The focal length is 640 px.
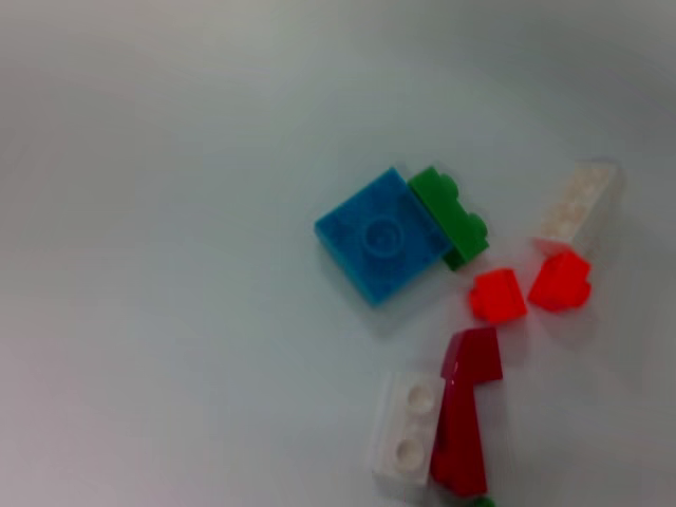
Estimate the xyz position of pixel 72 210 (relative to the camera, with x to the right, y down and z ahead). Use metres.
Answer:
(-0.086, -0.015, 0.205)

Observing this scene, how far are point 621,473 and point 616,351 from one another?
39mm

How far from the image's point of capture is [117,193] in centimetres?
20.8

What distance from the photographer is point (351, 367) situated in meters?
0.204

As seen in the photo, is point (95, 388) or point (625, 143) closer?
point (95, 388)

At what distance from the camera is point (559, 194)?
220 millimetres

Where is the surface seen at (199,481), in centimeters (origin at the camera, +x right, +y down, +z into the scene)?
(-4.3, 6.7, 19.2)

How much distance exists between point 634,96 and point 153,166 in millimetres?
172

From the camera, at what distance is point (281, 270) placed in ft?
0.682

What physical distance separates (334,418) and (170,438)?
0.050 m

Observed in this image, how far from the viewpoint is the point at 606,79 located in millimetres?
235

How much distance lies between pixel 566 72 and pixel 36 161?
0.185 m

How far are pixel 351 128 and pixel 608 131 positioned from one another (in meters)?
0.093

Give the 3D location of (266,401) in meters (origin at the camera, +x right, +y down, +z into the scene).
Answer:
(-0.024, 0.045, 0.199)

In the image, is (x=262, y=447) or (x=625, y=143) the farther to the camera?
(x=625, y=143)

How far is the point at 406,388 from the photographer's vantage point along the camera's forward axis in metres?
0.193

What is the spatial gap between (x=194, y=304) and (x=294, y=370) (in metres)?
0.038

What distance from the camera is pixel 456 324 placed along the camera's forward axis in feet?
0.689

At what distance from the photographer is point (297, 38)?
0.226 metres

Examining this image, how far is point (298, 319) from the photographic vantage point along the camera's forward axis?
0.205 metres
